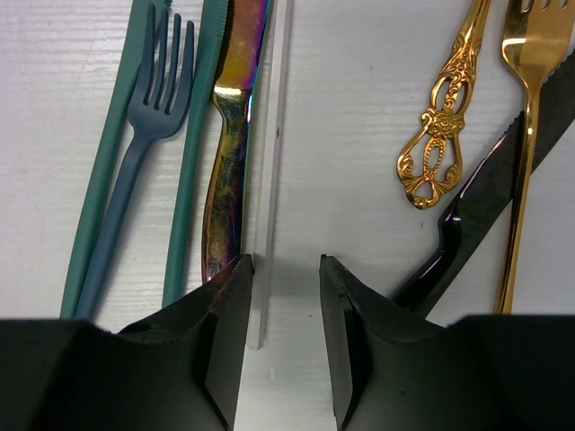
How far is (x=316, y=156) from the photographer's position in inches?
5.67

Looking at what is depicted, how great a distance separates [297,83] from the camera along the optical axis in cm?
13.8

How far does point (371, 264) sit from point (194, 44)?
0.378ft

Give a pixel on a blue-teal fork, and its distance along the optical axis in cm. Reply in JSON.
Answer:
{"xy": [148, 117], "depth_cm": 14.4}

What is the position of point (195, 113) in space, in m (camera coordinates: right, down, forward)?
(-0.036, -0.040, 0.142)

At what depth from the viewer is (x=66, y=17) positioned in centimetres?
13.9

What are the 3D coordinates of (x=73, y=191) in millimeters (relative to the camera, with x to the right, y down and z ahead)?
(-93, -10, 154)

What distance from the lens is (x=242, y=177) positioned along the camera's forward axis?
145mm

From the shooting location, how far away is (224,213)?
149mm

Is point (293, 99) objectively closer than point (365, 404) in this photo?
No

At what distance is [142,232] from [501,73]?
6.27 inches

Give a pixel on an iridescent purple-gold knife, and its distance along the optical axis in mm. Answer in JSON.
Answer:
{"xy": [229, 153], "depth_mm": 144}

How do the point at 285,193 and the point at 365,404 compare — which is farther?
the point at 285,193

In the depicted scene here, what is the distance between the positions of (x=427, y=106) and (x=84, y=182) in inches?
5.76

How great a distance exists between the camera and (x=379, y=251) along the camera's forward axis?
5.93 inches

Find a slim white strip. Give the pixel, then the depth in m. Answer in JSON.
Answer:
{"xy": [269, 162], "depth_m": 0.145}

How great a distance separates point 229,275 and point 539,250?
128 millimetres

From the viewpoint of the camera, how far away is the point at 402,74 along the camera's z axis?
0.14m

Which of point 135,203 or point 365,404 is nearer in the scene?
point 365,404

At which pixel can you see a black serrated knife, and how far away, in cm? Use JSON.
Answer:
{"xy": [485, 220], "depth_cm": 14.2}

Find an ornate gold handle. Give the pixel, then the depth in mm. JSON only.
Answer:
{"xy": [435, 144], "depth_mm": 139}

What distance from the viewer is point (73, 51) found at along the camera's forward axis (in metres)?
0.14

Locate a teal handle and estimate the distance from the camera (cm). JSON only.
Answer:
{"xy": [184, 180], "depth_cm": 14.8}
